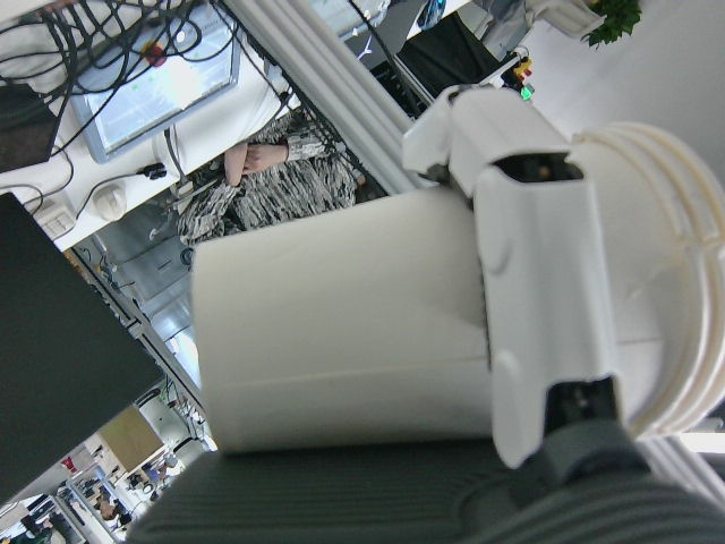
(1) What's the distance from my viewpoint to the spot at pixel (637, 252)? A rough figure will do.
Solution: Estimated at 12 centimeters.
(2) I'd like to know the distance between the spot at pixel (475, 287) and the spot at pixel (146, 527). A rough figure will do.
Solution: 9 centimeters
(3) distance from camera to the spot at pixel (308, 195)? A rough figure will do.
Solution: Its depth is about 178 centimeters.
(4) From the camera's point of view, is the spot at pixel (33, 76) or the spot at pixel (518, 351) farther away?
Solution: It's the spot at pixel (33, 76).
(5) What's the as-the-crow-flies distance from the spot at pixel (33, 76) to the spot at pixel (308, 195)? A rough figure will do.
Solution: About 112 centimeters, straight-line.
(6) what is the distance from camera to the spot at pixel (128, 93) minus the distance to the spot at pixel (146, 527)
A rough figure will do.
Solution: Roughly 73 centimeters farther from the camera.
